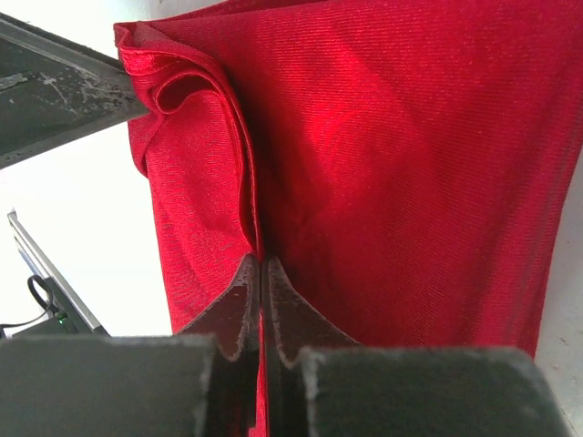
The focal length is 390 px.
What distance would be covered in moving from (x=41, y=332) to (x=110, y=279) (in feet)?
0.68

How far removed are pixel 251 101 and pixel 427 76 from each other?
0.06 meters

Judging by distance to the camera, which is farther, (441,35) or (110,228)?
(110,228)

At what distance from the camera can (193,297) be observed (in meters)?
0.17

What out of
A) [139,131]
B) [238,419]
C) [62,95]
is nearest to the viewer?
[238,419]

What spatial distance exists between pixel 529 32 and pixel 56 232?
455 mm

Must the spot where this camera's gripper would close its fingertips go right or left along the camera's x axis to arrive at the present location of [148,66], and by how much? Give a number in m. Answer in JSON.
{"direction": "left", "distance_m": 0.037}

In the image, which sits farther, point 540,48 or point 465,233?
point 465,233

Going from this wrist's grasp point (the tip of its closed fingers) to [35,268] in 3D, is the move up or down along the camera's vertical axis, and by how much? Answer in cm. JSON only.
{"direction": "down", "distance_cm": 6.0}

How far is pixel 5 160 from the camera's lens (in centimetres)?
12.2

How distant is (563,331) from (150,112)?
0.14 metres

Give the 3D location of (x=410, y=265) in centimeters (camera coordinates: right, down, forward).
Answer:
(3.2, 1.3, 10.9)

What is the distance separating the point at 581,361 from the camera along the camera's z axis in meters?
0.09

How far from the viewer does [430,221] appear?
0.334ft

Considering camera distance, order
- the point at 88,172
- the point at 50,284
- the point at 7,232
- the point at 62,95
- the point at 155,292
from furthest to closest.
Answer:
the point at 7,232, the point at 50,284, the point at 88,172, the point at 155,292, the point at 62,95

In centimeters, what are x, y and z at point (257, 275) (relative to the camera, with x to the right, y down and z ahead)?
(-1.1, 1.8, 12.1)

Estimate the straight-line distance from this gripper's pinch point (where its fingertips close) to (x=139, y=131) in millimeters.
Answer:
75

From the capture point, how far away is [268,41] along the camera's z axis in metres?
0.12

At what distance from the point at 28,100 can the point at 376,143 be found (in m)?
0.11

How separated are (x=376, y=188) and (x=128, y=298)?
253 mm

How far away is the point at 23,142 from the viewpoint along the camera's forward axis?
0.405ft

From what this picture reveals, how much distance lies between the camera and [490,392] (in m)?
0.03

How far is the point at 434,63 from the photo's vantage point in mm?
89

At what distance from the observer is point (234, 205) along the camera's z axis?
0.14 meters

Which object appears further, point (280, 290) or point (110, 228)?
point (110, 228)

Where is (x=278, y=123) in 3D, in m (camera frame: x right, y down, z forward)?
(-0.004, -0.030, 0.125)

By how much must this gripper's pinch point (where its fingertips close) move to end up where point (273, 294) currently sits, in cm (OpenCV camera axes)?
(0.7, 0.3, -4.6)
